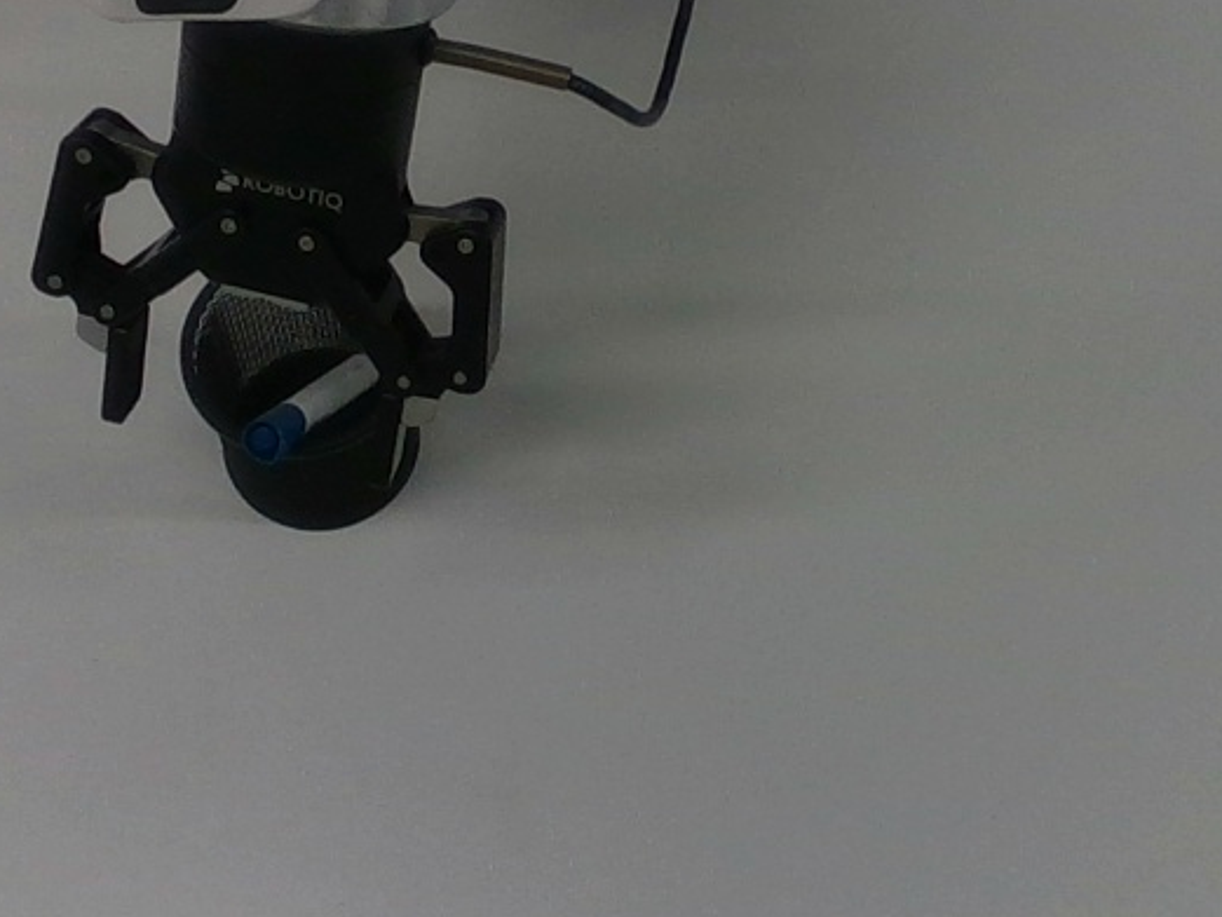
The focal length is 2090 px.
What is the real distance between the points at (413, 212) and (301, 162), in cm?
5.2
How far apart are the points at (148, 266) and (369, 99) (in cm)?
10.0
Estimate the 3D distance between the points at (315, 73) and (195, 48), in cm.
4.2
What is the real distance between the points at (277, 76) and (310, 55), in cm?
1.2
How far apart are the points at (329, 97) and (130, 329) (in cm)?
12.8
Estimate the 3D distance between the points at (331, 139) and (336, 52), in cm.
2.8
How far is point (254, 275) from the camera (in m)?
0.671
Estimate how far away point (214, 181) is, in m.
0.658
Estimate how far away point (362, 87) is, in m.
0.620
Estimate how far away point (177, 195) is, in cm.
66.2
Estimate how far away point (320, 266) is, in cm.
65.6
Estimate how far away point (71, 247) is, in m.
0.674
